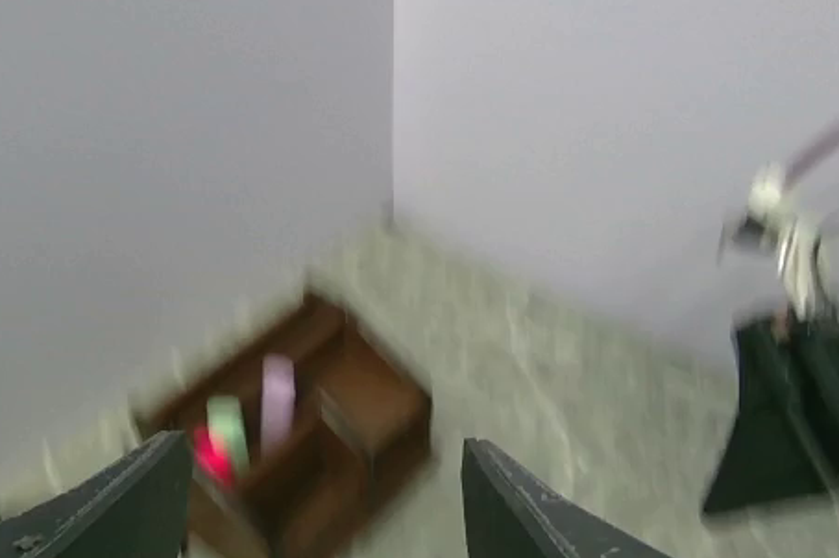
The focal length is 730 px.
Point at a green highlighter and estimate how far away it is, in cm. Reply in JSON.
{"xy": [228, 429], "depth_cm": 51.0}
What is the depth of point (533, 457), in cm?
64.6
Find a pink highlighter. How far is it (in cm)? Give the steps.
Pixel: (276, 368)
Edge pixels: (278, 355), (278, 444)
Size in pixels = 444 − 355 = 89 px
Actual size ≈ 7.3 cm
Depth = focal length × actual size ÷ size in pixels = 730 × 7.3 ÷ 89 = 59.9 cm
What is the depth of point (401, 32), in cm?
76.3
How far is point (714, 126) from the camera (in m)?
0.607
